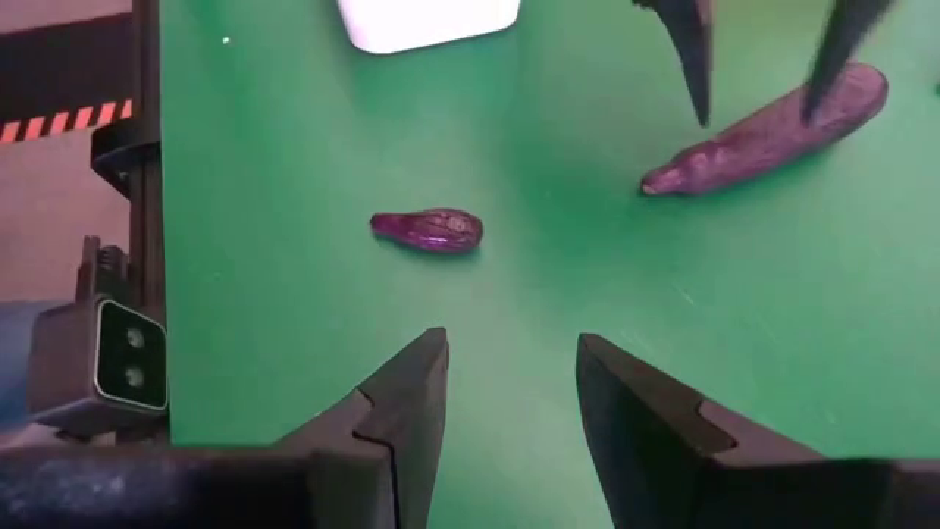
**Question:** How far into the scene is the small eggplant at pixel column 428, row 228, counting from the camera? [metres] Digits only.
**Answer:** 0.249

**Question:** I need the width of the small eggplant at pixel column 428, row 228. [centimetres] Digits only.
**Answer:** 2.2

